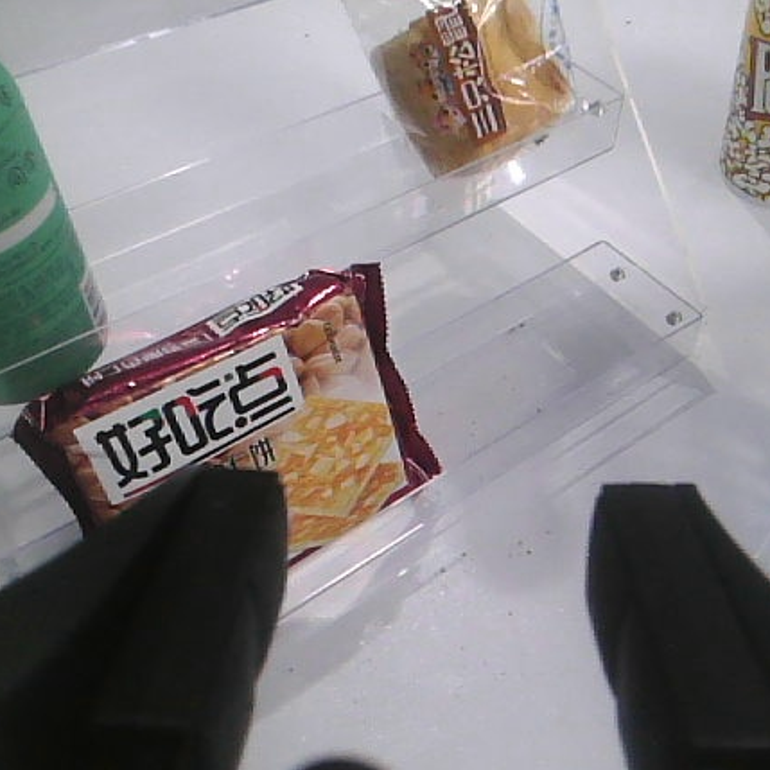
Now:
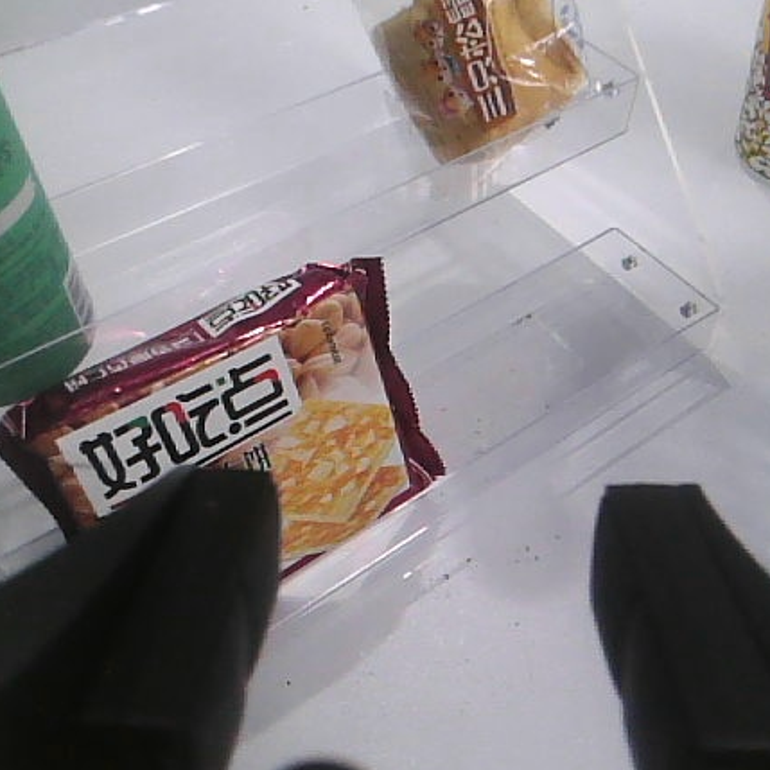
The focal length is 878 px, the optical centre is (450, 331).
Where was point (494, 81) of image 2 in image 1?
[486, 99]
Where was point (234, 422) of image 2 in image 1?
[240, 416]
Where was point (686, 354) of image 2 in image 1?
[672, 360]
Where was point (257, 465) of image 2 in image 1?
[262, 459]
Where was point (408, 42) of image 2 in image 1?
[404, 63]
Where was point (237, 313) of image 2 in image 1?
[243, 314]
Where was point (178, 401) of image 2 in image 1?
[188, 395]
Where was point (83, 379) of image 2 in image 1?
[98, 375]
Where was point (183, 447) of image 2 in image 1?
[193, 439]
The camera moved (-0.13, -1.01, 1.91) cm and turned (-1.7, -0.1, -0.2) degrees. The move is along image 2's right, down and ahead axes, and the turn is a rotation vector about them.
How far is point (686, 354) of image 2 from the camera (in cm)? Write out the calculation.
Same point in image 1: (672, 360)
Lens distortion: small
With the camera's turn undone = (672, 360) rotated by (1.7, 0.1, 0.2) degrees = (673, 335)
Parallax in y = 335 - 354 = -19 px
Pixels from centre = 335 - 331 = 4 px
Depth = (focal length * move down - pixels from centre * move ahead) / parallax = (878 * (-1.01) - 4 * 1.91) / (-19) = (-886.78 - 7.64) / (-19) = -894.42 / (-19) = 47.1 cm
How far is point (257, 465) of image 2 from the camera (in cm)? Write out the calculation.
Same point in image 1: (262, 459)
Lens distortion: small
With the camera's turn undone = (262, 459) rotated by (1.7, 0.1, 0.2) degrees = (264, 432)
Parallax in y = 432 - 465 = -33 px
Pixels from centre = 432 - 331 = 101 px
Depth = (focal length * move down - pixels from centre * move ahead) / parallax = (878 * (-1.01) - 101 * 1.91) / (-33) = (-886.78 - 192.91) / (-33) = -1079.69 / (-33) = 32.7 cm
